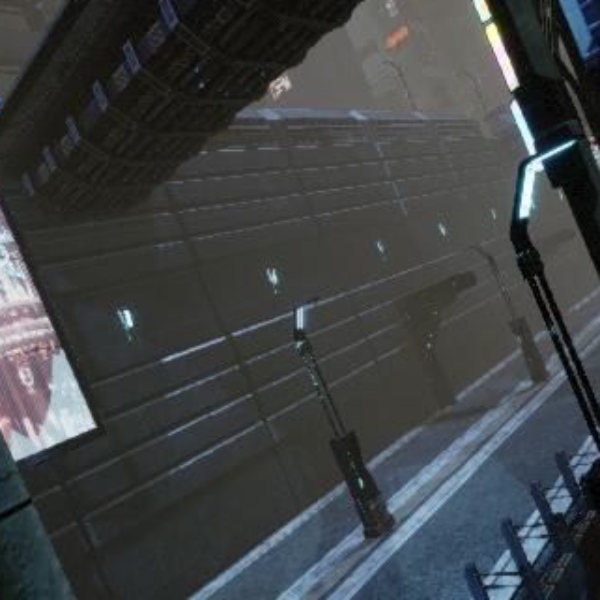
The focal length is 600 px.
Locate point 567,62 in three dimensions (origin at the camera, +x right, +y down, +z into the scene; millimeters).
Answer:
(25854, -22640, 56157)

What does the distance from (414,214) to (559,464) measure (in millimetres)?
19081

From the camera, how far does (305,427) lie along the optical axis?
64.3 ft

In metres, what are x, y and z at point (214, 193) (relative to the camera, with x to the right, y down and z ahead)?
(-2.67, -3.41, 20.13)

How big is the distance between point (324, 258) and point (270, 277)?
3.02 meters

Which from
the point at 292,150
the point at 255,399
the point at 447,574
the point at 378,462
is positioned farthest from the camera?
the point at 292,150

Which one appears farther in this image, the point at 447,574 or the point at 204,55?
the point at 204,55

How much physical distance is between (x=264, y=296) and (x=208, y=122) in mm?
7683

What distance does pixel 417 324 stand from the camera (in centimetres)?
2405

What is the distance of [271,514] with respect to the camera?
58.0ft

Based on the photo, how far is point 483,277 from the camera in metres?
30.3

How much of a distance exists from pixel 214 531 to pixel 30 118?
1117 cm

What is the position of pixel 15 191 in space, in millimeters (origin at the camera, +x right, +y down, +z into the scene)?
(-6959, -2639, 15953)

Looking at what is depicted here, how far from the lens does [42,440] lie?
14.6m

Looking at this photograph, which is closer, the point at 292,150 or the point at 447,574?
the point at 447,574

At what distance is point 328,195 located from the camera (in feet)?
78.7

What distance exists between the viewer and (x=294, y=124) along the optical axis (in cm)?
2506

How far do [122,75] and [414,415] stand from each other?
16.4 metres

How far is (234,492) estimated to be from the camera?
17.1 meters

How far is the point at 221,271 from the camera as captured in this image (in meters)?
19.5

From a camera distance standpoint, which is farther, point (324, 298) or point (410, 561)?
point (324, 298)

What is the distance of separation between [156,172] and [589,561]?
1268cm

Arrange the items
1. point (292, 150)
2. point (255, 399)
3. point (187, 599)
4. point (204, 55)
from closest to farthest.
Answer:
point (204, 55)
point (187, 599)
point (255, 399)
point (292, 150)
